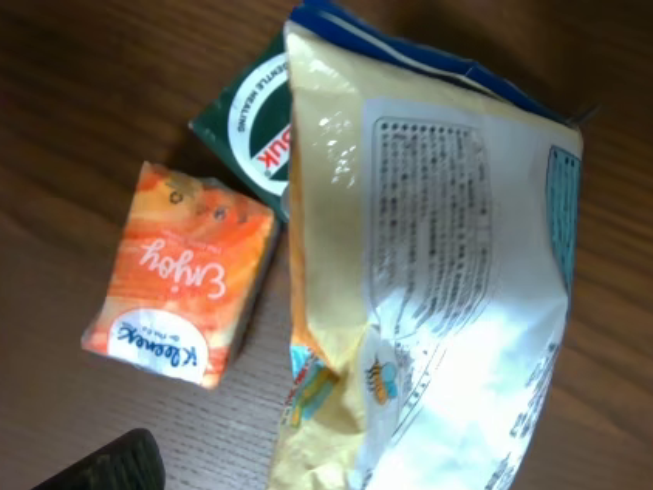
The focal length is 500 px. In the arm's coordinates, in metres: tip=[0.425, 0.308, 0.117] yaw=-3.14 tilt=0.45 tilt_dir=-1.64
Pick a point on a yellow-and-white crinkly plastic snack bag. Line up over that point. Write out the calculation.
Yellow-and-white crinkly plastic snack bag: at (437, 159)
Where the gripper would land: (390, 362)
Error right in the picture ≈ 0.009 m
Error up in the picture ≈ 0.064 m
Picture right, in the arm's axes = (cos(yaw), sin(yaw)) = (cos(-3.14), sin(-3.14)) = (-1.000, -0.002)
Picture up, in the arm's axes = (-sin(yaw), cos(yaw)) = (0.002, -1.000)
Move = error right * picture right + error up * picture up = 0.009 * (-1.000, -0.002) + 0.064 * (0.002, -1.000) = (-0.009, -0.064) m
Target = tip + move = (0.425, 0.308) + (-0.009, -0.064) = (0.416, 0.244) m
Length of the move = sqrt((-0.009)^2 + (-0.064)^2) = 0.065 m
Lined up to begin with (within 0.02 m)? 0.065 >= 0.02, so no
